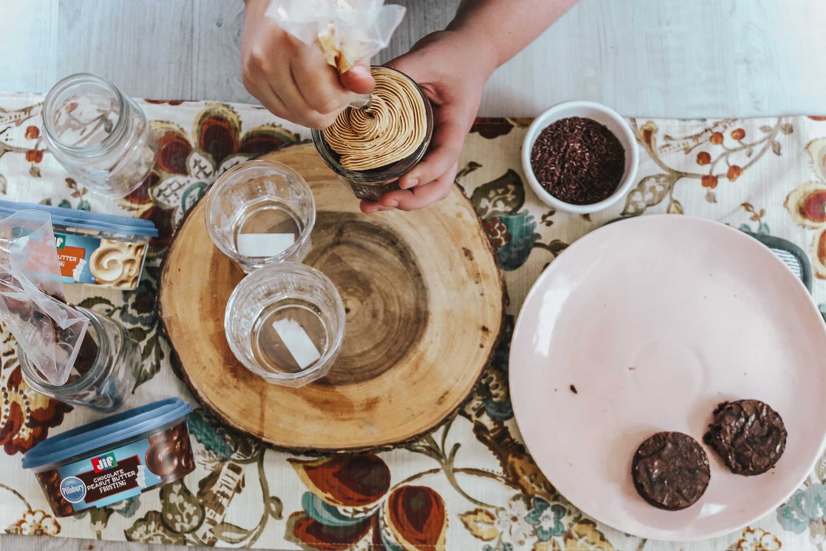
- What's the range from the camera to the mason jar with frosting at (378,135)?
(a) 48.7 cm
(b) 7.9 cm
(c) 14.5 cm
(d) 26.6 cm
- (a)
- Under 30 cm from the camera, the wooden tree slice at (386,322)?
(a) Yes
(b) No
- (b)
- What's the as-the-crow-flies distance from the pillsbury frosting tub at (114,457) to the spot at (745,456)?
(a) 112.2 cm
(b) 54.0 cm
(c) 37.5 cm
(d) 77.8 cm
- (b)
